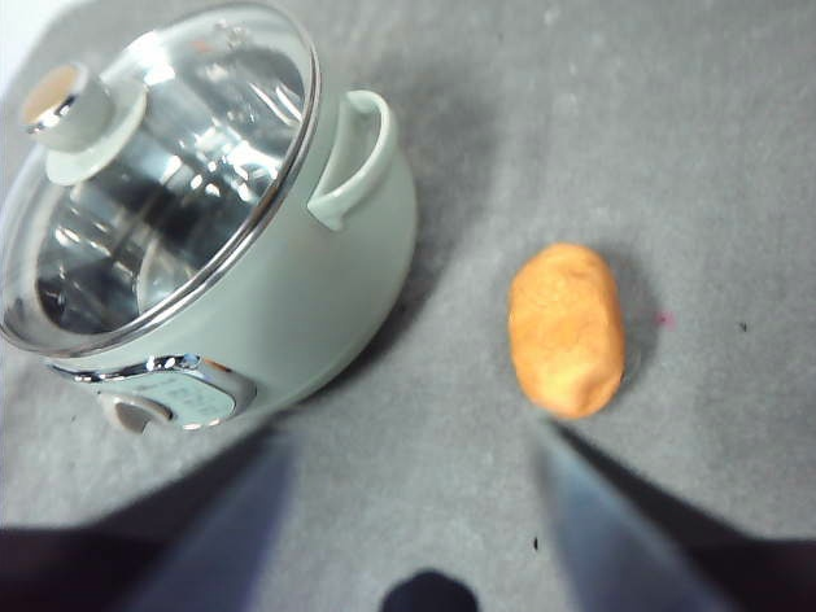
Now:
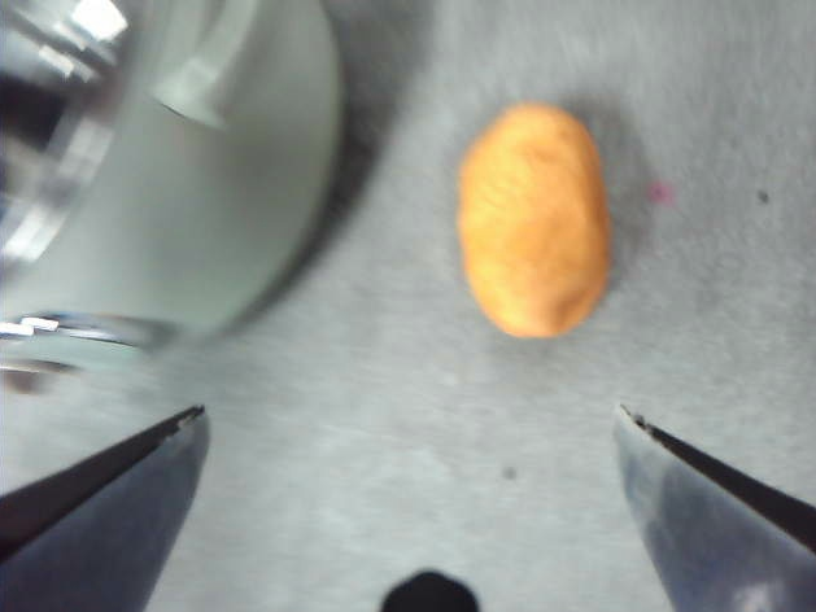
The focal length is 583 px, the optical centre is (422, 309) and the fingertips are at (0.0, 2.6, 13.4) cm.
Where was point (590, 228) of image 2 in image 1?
[611, 329]
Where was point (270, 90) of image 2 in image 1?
[372, 214]
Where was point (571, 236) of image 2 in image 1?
[596, 332]
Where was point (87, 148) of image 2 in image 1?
[239, 242]
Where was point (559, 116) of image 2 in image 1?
[588, 251]
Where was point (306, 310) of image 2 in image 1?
[365, 396]
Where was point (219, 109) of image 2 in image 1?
[341, 216]
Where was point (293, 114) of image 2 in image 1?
[385, 236]
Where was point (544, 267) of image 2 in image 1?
[575, 352]
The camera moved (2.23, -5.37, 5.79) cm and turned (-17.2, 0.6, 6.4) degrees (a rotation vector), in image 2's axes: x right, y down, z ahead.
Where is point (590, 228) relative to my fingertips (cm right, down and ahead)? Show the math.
Match in image 1: (611, 329)
Lens distortion: small
With the camera's turn undone = (611, 329) rotated by (17.2, -0.6, -6.4) degrees = (603, 129)
Shift in y = 129 - 228 = -99 px
Pixels from centre = 129 - 309 = -180 px
Depth = (focal length * move down - pixels from centre * move ahead) / shift = (583 * (-5.37) - (-180) * 5.79) / (-99) = (-3130.71 - (-1042.2)) / (-99) = -2088.51 / (-99) = 21.1 cm
Right of the camera = (x - centre x) * depth / focal length = (590 - 422) * 21.1 / 583 = 6.1 cm
Down from the camera = (y - centre y) * depth / focal length = (228 - 309) * 21.1 / 583 = -2.9 cm
Offset = (right, down, depth) - fingertips = (6.1, -2.9, 21.1) - (0.0, 2.6, 13.4) = (6.1, -5.5, 7.7) cm
If I closed now, would that point be between the fingertips? no
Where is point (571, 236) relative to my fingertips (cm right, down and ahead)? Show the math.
Match in image 1: (596, 332)
Lens distortion: small
With the camera's turn undone = (596, 332) rotated by (17.2, -0.6, -6.4) degrees = (587, 134)
Shift in y = 134 - 236 = -102 px
Pixels from centre = 134 - 309 = -175 px
Depth = (focal length * move down - pixels from centre * move ahead) / shift = (583 * (-5.37) - (-175) * 5.79) / (-102) = (-3130.71 - (-1013.25)) / (-102) = -2117.46 / (-102) = 20.8 cm
Right of the camera = (x - centre x) * depth / focal length = (571 - 422) * 20.8 / 583 = 5.3 cm
Down from the camera = (y - centre y) * depth / focal length = (236 - 309) * 20.8 / 583 = -2.6 cm
Offset = (right, down, depth) - fingertips = (5.3, -2.6, 20.8) - (0.0, 2.6, 13.4) = (5.3, -5.2, 7.4) cm
If I closed now, would that point be between the fingertips? no
